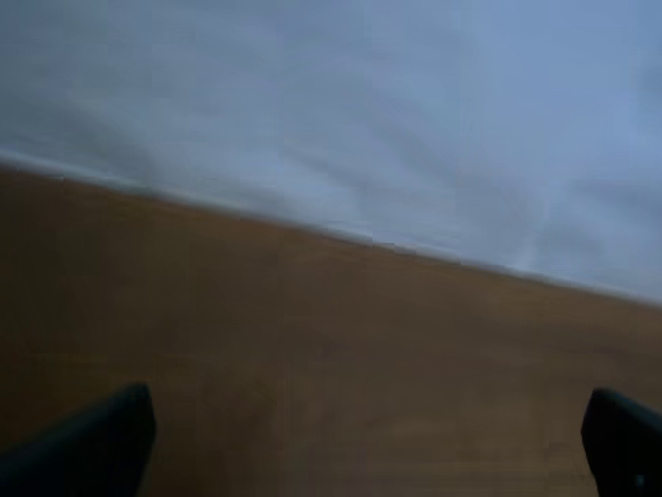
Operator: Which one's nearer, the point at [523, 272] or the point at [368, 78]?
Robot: The point at [368, 78].
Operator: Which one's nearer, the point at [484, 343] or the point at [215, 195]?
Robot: The point at [484, 343].
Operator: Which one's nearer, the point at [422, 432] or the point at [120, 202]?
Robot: The point at [422, 432].
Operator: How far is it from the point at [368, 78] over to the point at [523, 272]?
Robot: Approx. 0.369 m.
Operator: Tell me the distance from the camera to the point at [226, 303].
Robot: Approx. 0.537 m.
